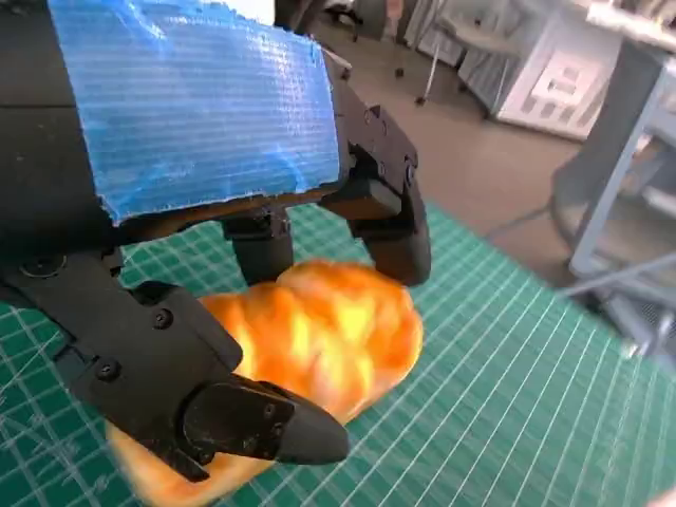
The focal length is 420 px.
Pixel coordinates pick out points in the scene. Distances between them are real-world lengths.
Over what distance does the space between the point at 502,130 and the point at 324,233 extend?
2.353 meters

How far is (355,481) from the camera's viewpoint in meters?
0.148

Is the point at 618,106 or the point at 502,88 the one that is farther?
the point at 502,88

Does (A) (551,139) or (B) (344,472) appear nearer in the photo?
(B) (344,472)

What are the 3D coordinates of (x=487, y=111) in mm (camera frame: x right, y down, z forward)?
(907, -870, 2477)

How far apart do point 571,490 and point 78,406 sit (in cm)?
19.4

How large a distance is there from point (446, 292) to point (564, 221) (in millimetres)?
837

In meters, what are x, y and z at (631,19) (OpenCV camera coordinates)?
(1.462, -1.175, 2.040)

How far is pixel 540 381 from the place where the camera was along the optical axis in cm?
21.0

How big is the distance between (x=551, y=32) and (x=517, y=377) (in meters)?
2.397

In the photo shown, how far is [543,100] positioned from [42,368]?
2653mm

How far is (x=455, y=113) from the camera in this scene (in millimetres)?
2275

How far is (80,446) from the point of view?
131 millimetres

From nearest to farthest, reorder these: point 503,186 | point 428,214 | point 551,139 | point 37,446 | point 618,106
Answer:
point 37,446 < point 428,214 < point 618,106 < point 503,186 < point 551,139

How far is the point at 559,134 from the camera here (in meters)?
2.500

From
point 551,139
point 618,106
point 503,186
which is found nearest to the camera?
point 618,106

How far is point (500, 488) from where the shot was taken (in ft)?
0.532

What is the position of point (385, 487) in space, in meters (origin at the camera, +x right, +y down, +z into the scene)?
(0.018, 0.084, 0.150)

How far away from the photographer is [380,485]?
15.0cm

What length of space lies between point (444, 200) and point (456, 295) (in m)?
1.327

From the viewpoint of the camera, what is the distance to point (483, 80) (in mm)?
2507

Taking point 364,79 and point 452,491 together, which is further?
point 364,79

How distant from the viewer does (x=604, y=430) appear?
0.651 ft
